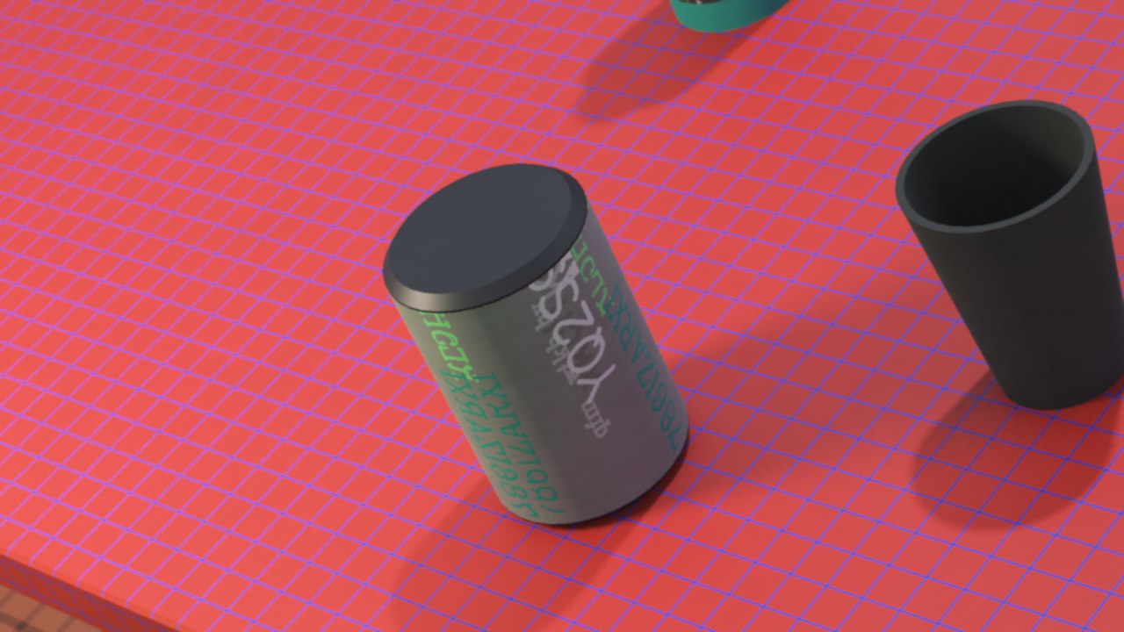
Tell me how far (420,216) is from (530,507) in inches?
4.29

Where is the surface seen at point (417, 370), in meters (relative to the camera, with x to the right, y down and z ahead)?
(-0.055, 0.021, 1.118)

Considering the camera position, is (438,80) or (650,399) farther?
(438,80)

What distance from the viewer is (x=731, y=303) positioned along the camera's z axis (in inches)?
42.41

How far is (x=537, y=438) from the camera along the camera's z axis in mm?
984

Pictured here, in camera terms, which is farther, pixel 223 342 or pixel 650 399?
pixel 223 342

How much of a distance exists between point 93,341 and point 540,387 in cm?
31.1

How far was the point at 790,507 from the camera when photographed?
3.219 feet

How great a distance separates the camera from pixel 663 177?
3.786 ft

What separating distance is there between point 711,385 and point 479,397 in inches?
4.16

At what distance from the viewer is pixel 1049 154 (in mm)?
958

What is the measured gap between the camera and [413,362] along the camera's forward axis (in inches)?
44.21

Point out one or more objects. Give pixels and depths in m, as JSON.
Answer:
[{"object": "cup", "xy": [1030, 262], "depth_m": 0.920}]

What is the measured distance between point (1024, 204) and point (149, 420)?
376mm

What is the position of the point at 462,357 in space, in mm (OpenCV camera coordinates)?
(-33, 14, 966)

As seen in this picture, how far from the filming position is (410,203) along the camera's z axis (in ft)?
3.961

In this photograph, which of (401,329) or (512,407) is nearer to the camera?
(512,407)

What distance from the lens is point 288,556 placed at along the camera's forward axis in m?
1.062
